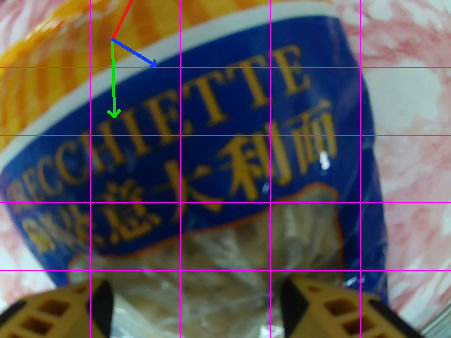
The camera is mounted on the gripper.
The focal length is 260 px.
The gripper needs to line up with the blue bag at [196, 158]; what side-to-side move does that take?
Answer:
0.2 cm to the left
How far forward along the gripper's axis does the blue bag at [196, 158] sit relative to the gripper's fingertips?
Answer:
1.0 cm
